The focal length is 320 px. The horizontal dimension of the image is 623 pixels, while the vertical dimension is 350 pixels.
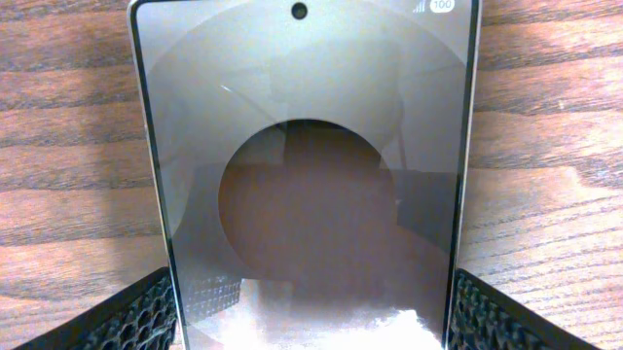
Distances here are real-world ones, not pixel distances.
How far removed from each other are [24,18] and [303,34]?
0.228ft

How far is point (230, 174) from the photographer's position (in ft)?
0.280

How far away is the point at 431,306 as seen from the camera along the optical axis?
9.5 cm

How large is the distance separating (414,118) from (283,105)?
3.3cm

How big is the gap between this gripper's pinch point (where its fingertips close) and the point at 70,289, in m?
0.075

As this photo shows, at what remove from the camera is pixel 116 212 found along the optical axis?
0.091 m

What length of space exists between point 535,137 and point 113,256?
4.96 inches

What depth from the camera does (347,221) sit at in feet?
0.291

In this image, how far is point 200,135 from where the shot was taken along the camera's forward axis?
0.082 metres

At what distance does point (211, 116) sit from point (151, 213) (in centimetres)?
3.5

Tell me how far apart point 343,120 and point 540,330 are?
6.1 centimetres

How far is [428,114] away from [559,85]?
0.035 m

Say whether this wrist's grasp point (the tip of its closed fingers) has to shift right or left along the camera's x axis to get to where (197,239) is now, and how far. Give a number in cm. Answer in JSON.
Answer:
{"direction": "left", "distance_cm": 3.3}

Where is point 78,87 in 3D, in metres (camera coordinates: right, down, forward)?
(-0.062, -0.023, 0.082)

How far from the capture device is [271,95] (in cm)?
7.9

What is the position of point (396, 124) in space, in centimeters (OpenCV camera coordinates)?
(2.1, -1.3, 8.1)

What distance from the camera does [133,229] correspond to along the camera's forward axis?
9.3cm

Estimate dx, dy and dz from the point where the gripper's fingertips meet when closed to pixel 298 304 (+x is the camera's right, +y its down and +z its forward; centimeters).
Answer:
(-0.4, 0.6, 0.1)

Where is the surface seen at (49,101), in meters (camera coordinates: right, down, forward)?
(-0.070, -0.020, 0.083)

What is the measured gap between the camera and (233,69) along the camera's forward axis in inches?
3.04

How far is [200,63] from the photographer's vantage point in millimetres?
77
